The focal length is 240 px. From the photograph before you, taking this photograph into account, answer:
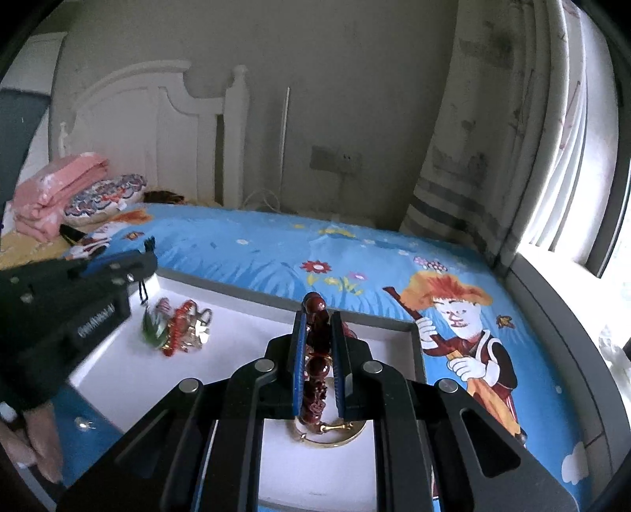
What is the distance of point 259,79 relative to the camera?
703 millimetres

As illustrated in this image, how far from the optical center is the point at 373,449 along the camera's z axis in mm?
135

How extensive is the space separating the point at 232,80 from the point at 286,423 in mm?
1027

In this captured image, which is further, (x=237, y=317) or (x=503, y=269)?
(x=503, y=269)

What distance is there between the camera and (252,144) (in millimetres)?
832

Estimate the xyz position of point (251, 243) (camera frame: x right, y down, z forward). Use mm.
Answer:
(-103, -26, 375)

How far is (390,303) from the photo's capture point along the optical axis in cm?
28.9

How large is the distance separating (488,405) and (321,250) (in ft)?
1.030

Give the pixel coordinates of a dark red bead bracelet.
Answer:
(313, 305)

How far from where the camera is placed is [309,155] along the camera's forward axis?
851mm

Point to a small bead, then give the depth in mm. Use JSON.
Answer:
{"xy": [317, 367], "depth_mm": 113}

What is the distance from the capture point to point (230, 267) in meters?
0.314

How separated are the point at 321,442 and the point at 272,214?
1.363ft

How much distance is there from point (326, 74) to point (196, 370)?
923mm

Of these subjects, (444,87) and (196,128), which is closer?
(444,87)

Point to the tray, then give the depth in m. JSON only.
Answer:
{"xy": [378, 321], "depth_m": 0.219}

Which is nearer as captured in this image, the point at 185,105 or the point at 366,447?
the point at 366,447

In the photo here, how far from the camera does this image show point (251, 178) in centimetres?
89.7

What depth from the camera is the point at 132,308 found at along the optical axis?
0.206 meters

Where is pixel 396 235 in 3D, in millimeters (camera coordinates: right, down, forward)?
(158, -50, 469)

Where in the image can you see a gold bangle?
[331,433]
